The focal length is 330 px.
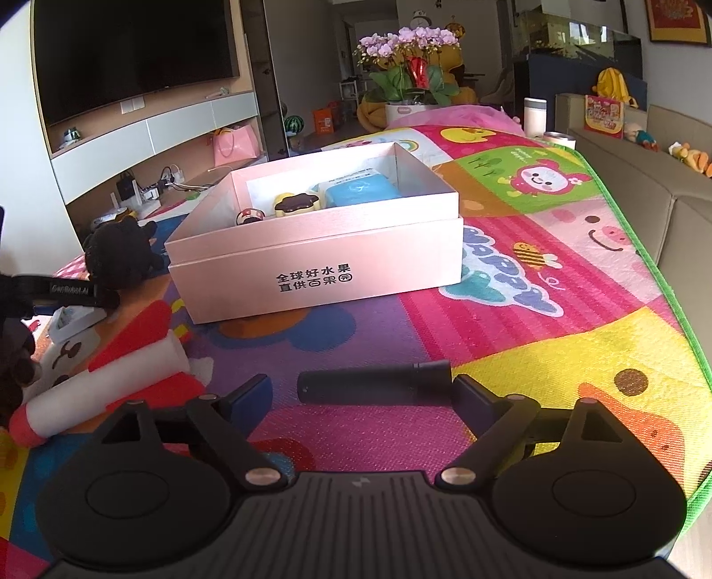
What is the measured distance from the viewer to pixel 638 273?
0.750 ft

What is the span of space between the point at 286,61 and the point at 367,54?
9.374 ft

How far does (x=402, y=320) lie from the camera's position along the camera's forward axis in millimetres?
208

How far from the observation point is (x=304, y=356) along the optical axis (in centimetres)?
19.1

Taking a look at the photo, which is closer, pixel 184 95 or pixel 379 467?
pixel 379 467

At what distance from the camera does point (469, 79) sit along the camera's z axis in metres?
3.456

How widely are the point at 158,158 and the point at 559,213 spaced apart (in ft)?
6.788

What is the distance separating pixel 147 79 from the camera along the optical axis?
118.4 cm

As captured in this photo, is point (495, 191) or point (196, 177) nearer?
point (495, 191)

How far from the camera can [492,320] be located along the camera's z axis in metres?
0.196

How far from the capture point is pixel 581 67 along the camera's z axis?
4.582 ft

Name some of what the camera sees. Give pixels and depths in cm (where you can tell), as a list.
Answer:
- open pink box (311,267): 20.7 cm
- small figurine (251,216)
- flower pot (410,89): 107.5 cm
- plush (118,254): 26.2 cm
- yellow toy (295,203): 28.3 cm
- black cylinder (374,385): 13.8 cm

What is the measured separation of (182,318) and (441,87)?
1238 mm

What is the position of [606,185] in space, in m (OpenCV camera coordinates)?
(1.143, -0.526, 1.159)

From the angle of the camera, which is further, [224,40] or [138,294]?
[224,40]

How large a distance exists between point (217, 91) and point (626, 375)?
2487mm

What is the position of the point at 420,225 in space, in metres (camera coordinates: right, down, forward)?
(0.037, -0.045, 0.199)

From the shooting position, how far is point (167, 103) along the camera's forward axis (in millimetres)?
1421
